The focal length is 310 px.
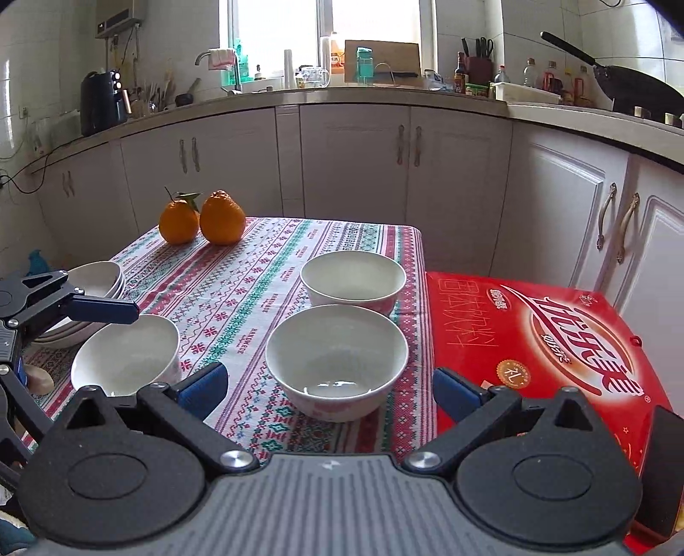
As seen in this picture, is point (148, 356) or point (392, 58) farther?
point (392, 58)

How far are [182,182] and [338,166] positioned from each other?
2.135ft

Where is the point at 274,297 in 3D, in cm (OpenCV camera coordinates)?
(-7.0, 0.5, 39.3)

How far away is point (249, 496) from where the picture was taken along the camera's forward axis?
0.043 meters

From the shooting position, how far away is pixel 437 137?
95.8cm

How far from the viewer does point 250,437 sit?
0.742ft

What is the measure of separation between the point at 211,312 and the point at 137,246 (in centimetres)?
30.9

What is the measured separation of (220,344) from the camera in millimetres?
321

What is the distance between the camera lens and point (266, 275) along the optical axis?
440mm

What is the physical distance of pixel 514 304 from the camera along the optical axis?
38.2 cm

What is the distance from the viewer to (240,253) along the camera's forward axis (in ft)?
1.644

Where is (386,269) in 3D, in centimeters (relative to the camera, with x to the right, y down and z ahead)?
(6.3, -2.7, 35.8)

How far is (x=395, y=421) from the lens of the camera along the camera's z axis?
0.237m

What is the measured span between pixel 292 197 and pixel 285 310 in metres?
0.879

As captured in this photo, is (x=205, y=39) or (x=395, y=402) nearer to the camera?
(x=395, y=402)

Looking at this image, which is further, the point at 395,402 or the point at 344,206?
the point at 344,206

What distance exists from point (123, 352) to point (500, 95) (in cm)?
126.0

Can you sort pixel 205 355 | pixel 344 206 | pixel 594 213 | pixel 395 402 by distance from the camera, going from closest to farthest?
pixel 395 402, pixel 205 355, pixel 594 213, pixel 344 206

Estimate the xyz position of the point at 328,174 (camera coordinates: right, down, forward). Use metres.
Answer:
(-0.007, -0.429, 1.092)

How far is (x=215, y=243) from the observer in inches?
20.65

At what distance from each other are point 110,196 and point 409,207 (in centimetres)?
136.8

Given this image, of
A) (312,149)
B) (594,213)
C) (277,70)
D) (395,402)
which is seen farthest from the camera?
(277,70)

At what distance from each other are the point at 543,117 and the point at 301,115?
0.777 metres
